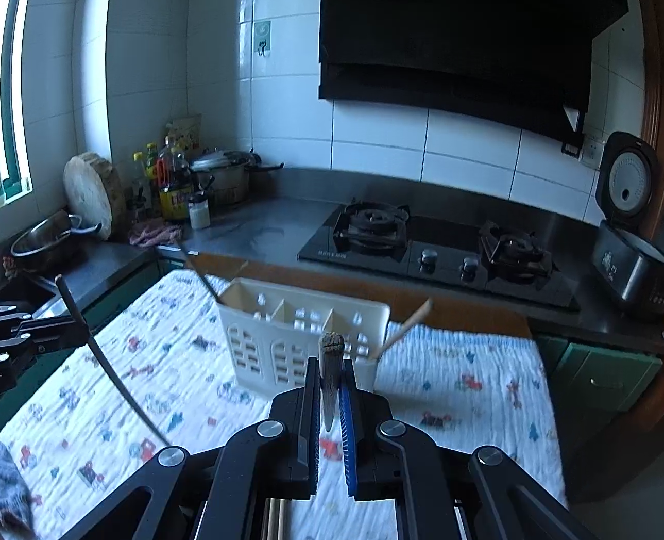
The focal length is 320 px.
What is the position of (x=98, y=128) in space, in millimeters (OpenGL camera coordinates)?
(-819, 518, -815)

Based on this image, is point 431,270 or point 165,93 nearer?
point 431,270

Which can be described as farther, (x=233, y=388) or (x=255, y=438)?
(x=233, y=388)

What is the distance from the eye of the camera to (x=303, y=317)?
389 millimetres

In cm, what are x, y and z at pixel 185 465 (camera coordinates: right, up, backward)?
(-3.4, -4.4, -5.7)

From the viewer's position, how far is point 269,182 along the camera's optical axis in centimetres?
120.1

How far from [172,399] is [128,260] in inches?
22.11

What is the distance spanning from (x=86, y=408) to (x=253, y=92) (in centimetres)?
115.7

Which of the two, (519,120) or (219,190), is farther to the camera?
(219,190)

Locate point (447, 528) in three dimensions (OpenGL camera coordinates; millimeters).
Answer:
(21, -46, -40)

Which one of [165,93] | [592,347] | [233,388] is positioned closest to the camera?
[233,388]

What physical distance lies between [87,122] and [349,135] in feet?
3.25

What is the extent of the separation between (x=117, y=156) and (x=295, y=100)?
0.68m

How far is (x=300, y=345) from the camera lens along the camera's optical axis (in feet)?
1.07

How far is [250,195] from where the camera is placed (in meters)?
1.22

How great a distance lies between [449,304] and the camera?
0.62 meters

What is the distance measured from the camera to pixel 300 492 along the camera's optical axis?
0.06m

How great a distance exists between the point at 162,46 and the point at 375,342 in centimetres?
132.3

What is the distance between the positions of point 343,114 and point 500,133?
21.73 inches

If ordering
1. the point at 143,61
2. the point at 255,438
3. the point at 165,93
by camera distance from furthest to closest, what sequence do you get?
the point at 165,93 → the point at 143,61 → the point at 255,438

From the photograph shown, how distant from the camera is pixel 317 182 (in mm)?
1154

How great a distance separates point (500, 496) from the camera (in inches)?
1.78

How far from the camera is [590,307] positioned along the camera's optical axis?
64.0 centimetres
